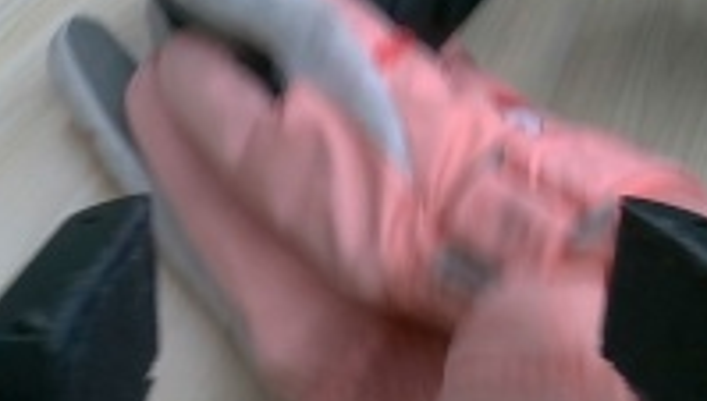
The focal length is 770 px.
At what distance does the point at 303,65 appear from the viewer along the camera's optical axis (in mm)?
189

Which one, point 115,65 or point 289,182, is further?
point 115,65

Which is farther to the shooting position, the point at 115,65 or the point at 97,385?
the point at 115,65

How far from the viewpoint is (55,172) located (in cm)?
24.1

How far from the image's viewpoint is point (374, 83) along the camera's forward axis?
18.2cm

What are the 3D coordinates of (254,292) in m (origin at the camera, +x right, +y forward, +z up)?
(-0.027, 0.206, -0.025)

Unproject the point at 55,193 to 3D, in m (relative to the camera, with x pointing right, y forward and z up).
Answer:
(-0.093, 0.237, 0.002)

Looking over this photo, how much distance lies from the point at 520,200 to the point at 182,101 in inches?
3.75

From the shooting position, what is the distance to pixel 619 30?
32.2cm

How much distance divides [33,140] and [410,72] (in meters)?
0.134

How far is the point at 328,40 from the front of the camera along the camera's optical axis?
0.608ft

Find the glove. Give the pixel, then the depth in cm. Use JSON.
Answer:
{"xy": [364, 239], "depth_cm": 17.9}

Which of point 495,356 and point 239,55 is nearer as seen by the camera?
point 495,356

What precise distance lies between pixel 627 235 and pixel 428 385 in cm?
9.7

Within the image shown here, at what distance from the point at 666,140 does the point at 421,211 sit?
15.5cm

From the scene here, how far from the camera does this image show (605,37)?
12.53 inches

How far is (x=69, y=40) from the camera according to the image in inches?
9.78

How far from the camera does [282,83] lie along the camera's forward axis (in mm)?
197
